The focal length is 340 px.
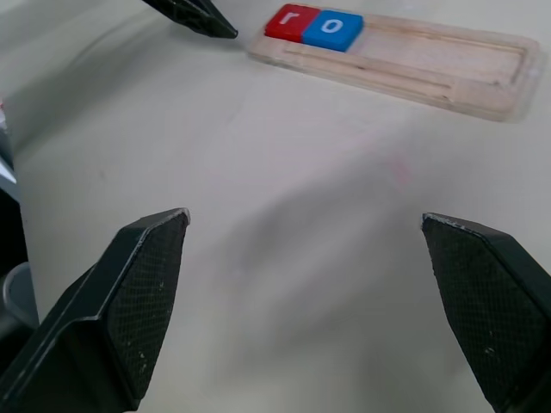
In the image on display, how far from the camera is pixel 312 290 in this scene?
5.68 inches

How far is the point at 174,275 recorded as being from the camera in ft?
0.294

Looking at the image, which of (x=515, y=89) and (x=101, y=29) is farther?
(x=101, y=29)

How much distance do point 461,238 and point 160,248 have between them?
0.071m

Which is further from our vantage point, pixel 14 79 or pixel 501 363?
pixel 14 79

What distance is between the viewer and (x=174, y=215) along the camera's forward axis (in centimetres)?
9.1

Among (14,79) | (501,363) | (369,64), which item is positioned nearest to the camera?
(501,363)

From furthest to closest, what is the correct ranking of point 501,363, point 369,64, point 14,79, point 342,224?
point 14,79, point 369,64, point 342,224, point 501,363

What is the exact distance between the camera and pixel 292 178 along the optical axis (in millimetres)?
176

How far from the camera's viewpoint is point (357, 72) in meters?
0.207

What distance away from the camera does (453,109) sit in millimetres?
177

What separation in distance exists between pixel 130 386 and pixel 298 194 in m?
0.120

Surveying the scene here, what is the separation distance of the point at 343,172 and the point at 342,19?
0.387 feet

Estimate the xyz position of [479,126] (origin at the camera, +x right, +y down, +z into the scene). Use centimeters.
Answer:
(10.4, -4.0, 16.9)

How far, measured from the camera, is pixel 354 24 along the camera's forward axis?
21.6cm

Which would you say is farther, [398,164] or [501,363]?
[398,164]

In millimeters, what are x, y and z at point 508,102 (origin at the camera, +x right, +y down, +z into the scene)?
(121, -53, 171)

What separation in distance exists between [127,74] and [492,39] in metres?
0.247

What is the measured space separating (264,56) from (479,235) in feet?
0.635

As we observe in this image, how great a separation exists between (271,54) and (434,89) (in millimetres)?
105

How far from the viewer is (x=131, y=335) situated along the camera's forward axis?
6.4 cm

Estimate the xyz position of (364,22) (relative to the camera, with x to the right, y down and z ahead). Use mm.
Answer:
(62, -122, 224)

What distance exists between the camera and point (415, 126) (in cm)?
17.6
